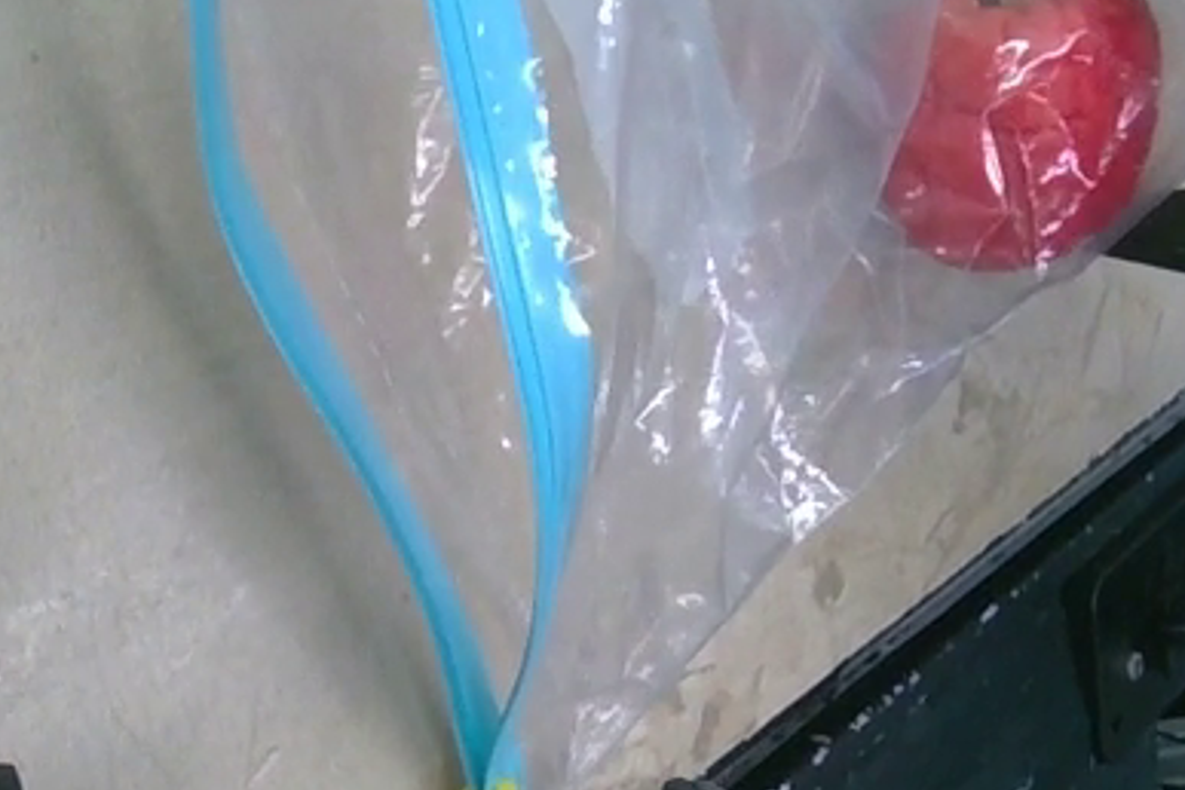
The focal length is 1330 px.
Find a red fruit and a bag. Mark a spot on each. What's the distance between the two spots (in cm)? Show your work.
Red fruit: pixel (1021, 154), depth ≈ 28.6 cm
Bag: pixel (632, 221), depth ≈ 27.6 cm
Gap in the image plane ≈ 8.9 cm
Depth gap = 28.6 − 27.6 = 1.0 cm
Total distance = √(gap in the image plane² + depth gap²) = √(8.9² + 1.0²) = 9.0 cm
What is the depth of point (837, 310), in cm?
32.9
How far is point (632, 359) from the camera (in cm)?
28.2
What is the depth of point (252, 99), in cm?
21.7
